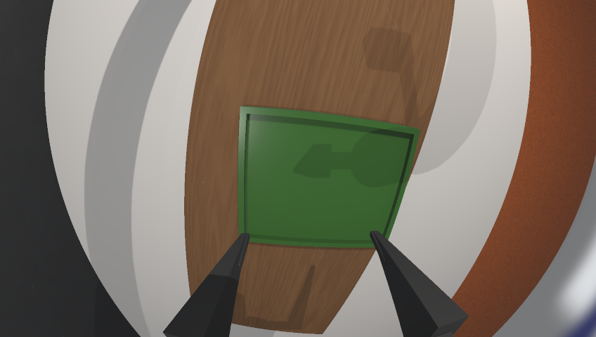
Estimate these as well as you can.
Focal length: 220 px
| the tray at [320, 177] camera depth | 240 mm |
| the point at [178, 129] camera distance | 220 mm |
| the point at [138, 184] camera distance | 241 mm |
